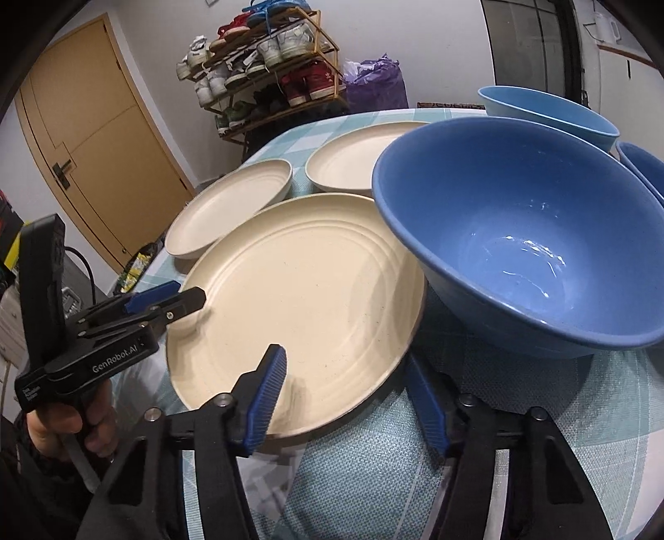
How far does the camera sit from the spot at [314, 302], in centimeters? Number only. 17.0
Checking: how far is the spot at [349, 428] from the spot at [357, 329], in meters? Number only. 0.057
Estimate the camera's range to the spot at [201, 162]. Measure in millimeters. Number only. 1595
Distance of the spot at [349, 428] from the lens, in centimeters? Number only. 12.0
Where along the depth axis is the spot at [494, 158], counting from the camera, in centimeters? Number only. 14.0
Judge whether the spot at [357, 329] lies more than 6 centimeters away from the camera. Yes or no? yes
